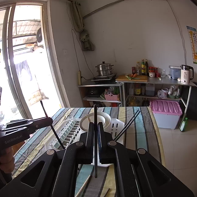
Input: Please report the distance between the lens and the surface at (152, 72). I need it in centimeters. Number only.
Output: 122.0
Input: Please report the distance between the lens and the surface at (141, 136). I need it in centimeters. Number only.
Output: 37.3
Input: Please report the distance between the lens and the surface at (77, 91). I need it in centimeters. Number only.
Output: 152.1
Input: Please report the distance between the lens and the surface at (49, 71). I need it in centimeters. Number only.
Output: 121.8
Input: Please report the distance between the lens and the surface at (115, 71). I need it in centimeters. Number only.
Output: 161.0
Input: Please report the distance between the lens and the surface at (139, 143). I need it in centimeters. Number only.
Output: 34.6
